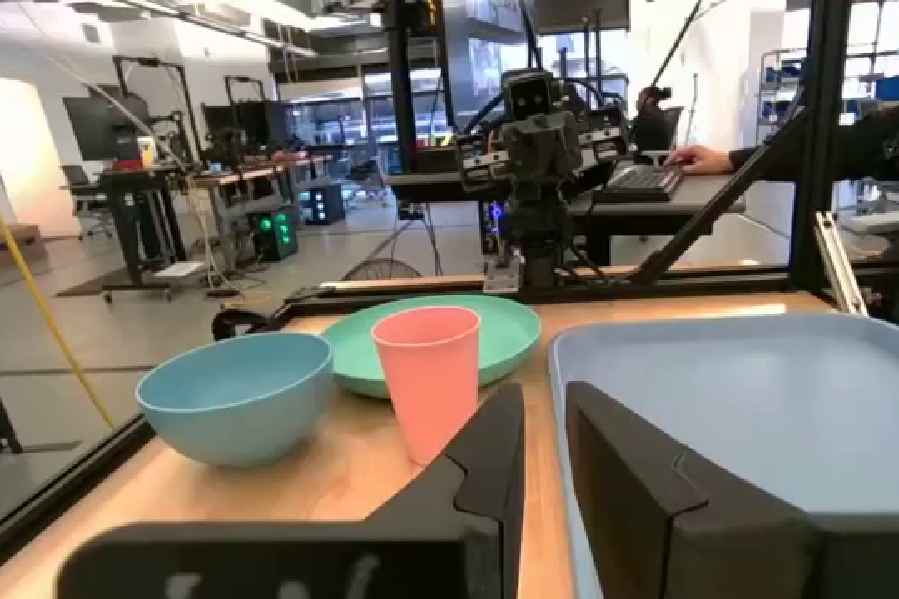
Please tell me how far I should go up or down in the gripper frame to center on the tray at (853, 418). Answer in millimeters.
down by 178 mm
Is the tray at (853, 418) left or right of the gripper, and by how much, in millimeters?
right by 283 mm
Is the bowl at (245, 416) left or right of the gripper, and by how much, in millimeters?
left by 187 mm
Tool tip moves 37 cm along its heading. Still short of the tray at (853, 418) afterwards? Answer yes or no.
no
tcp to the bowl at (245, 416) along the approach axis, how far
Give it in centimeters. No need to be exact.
24 cm
